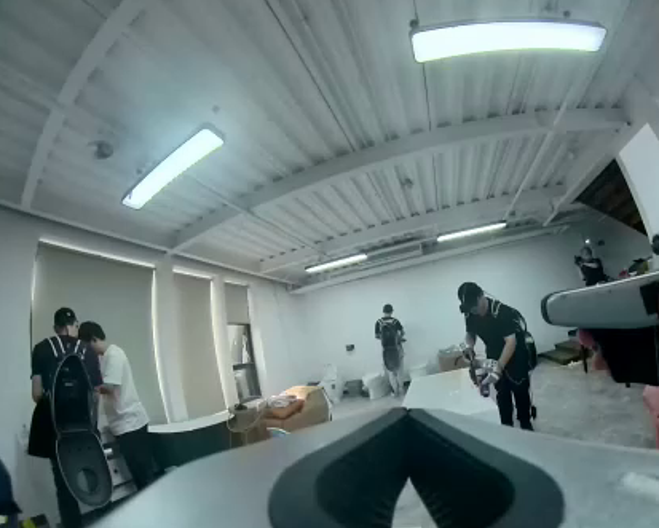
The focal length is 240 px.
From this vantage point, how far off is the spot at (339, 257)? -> 446 centimetres
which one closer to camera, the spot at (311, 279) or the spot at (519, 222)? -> The spot at (519, 222)
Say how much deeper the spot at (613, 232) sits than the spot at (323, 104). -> 97 centimetres
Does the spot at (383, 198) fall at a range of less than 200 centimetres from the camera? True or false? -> False
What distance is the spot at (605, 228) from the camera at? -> 285 centimetres
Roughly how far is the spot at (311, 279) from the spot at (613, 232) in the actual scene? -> 664 centimetres
